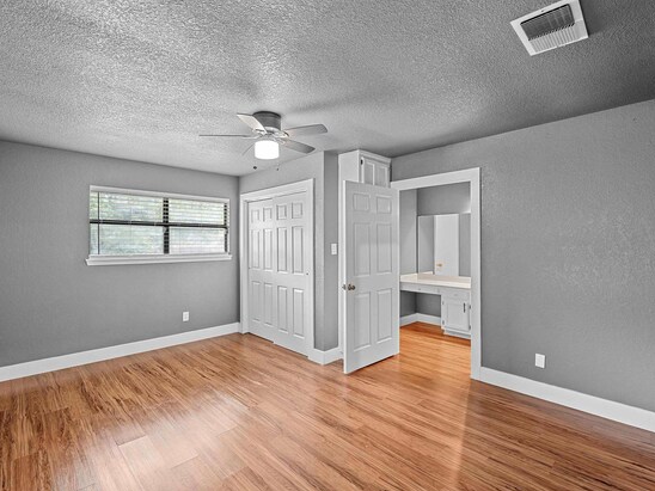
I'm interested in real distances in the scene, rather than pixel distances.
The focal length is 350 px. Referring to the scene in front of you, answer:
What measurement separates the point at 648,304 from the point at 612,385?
0.72 metres

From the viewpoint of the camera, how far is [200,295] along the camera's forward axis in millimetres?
5070

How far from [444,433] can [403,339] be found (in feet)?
8.16

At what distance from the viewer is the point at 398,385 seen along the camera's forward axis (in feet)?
11.5

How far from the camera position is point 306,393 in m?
3.31

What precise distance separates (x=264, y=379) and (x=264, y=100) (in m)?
2.73

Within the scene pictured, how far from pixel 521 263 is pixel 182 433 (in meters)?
3.34

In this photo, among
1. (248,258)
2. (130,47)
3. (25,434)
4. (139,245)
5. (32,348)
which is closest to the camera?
(130,47)

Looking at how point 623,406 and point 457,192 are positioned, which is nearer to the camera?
point 623,406

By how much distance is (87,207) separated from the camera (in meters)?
4.08

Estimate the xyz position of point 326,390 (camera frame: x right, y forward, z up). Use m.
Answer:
(-0.01, 3.39, -1.42)

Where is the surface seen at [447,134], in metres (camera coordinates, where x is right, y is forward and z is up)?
(1.20, 3.52, 1.12)

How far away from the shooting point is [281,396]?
128 inches

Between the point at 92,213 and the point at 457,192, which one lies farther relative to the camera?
the point at 457,192

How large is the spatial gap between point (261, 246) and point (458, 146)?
299cm

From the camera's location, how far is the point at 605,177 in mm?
2953

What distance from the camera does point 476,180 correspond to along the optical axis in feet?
12.1

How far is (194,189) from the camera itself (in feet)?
16.4

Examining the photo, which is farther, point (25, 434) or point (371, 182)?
point (371, 182)

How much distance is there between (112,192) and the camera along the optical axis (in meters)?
4.27

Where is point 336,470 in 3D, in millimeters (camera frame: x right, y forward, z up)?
(52, 2201, -1425)

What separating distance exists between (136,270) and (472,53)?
173 inches

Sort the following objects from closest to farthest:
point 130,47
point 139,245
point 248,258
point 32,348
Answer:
1. point 130,47
2. point 32,348
3. point 139,245
4. point 248,258
